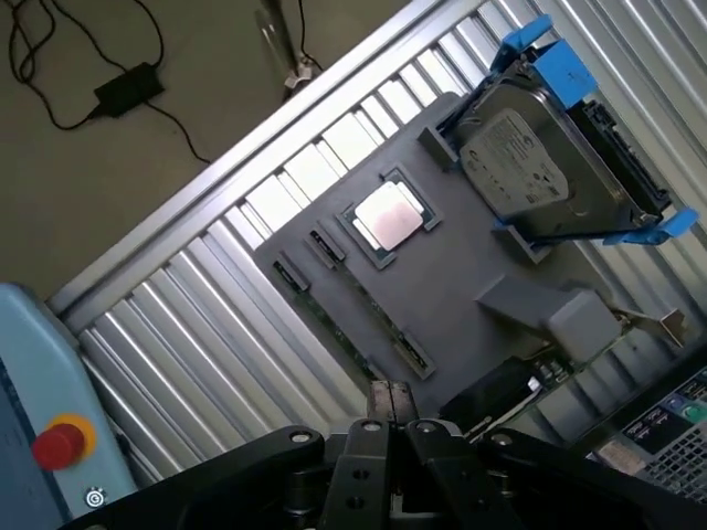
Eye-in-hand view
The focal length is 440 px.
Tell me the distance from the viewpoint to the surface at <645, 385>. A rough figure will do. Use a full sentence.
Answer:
The picture puts the surface at <645, 385> at a depth of 35 cm.
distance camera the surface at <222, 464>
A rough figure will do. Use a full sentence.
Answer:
The picture puts the surface at <222, 464> at a depth of 9 cm.
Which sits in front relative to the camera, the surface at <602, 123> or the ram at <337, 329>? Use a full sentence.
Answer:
Of the ram at <337, 329> and the surface at <602, 123>, the one nearer the lens is the surface at <602, 123>.
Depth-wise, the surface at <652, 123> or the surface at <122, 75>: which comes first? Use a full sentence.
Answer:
The nearer to the camera, of the surface at <652, 123> and the surface at <122, 75>, is the surface at <652, 123>.
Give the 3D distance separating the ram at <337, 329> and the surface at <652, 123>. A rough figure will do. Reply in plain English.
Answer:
Straight-line distance, the ram at <337, 329> to the surface at <652, 123>: 31 cm.
